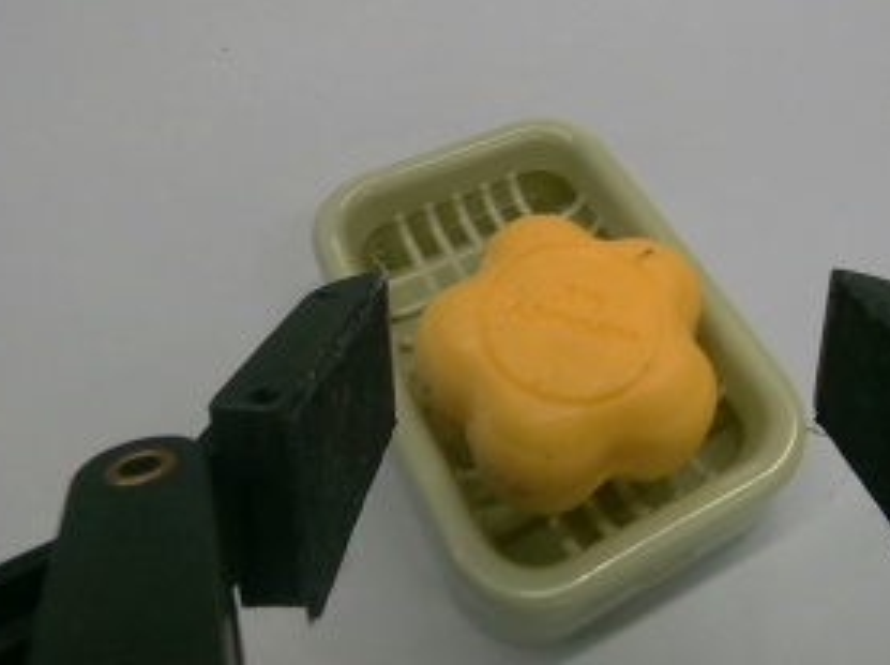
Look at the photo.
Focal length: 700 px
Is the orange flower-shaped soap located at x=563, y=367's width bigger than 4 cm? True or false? true
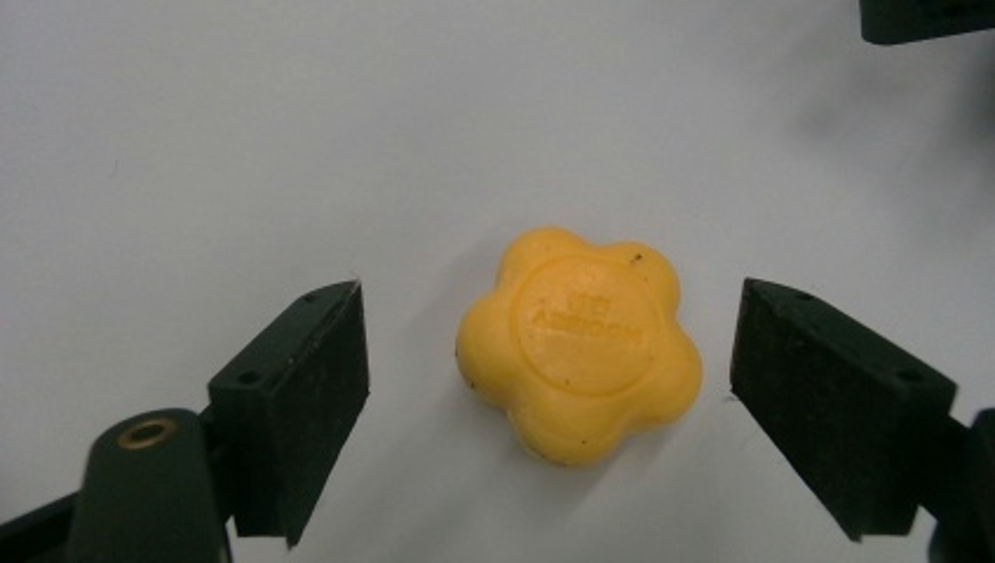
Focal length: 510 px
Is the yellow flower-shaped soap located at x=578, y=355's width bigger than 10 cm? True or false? false
